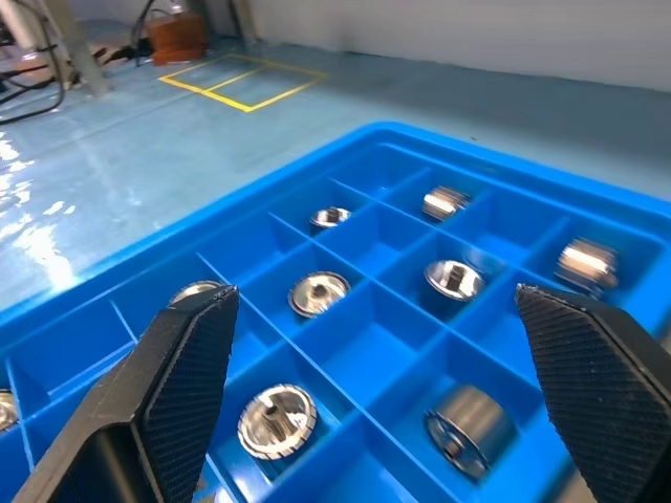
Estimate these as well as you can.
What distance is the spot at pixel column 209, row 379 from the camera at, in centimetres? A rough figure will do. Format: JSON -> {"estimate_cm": 8}
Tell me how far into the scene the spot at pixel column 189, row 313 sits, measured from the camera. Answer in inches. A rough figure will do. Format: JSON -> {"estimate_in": 3}
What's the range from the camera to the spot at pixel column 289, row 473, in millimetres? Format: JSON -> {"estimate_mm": 155}
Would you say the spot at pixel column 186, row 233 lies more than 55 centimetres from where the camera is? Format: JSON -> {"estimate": false}
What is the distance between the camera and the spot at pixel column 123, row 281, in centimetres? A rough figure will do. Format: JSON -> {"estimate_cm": 24}
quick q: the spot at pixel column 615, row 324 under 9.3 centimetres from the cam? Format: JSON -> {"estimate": true}
